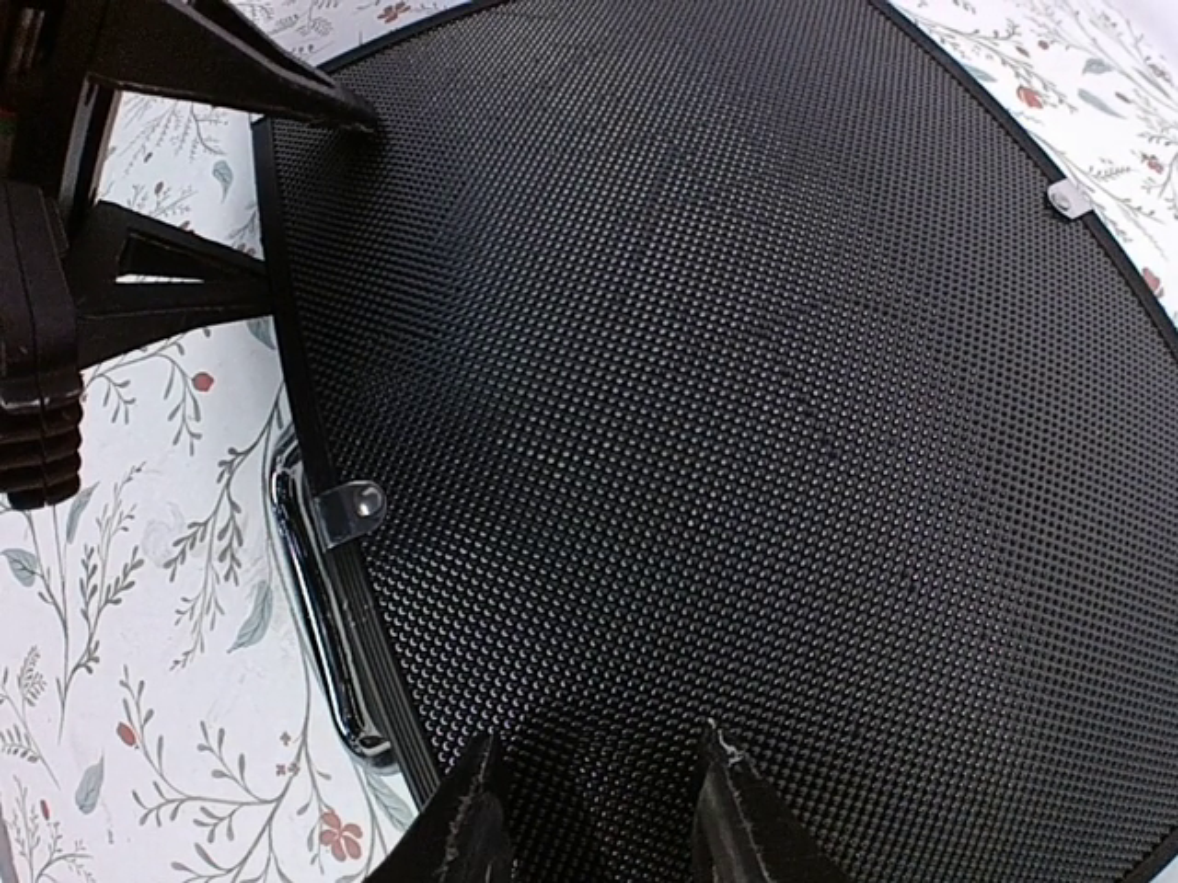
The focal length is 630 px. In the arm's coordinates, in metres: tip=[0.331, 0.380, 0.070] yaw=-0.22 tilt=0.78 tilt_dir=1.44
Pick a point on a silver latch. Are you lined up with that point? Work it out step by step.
Silver latch: at (350, 510)
Where the gripper would land if it went straight down: (601, 756)
Gap right in the picture ≈ -0.047 m
Gap up in the picture ≈ 0.044 m
Picture right, in the arm's axes = (cos(yaw), sin(yaw)) = (cos(-0.22), sin(-0.22)) = (0.976, -0.218)
Picture up, in the arm's axes = (-sin(yaw), cos(yaw)) = (0.218, 0.976)
Move = gap right · picture right + gap up · picture up = -0.047 · (0.976, -0.218) + 0.044 · (0.218, 0.976) = (-0.036, 0.053) m
Target = tip + move = (0.331, 0.380) + (-0.036, 0.053) = (0.295, 0.433) m
Length of the move = √((-0.036)² + 0.053²) = 0.064 m
Lined up (within 0.02 m)? 0.064 ≥ 0.02, so no
